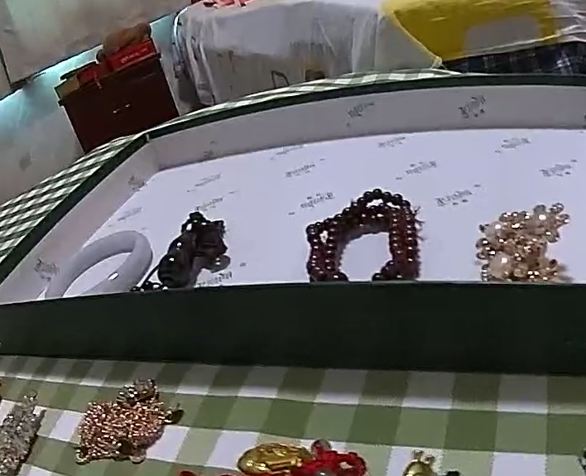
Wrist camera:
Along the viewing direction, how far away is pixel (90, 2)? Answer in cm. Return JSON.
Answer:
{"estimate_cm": 207.7}
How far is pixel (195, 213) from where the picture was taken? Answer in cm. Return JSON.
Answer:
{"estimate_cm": 26.6}
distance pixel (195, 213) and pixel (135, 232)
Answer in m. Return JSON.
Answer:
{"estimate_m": 0.048}
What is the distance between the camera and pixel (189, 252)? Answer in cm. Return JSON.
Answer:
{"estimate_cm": 23.8}
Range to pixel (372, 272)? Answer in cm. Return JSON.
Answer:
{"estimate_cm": 19.9}
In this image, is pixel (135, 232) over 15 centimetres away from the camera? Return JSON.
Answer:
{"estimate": true}
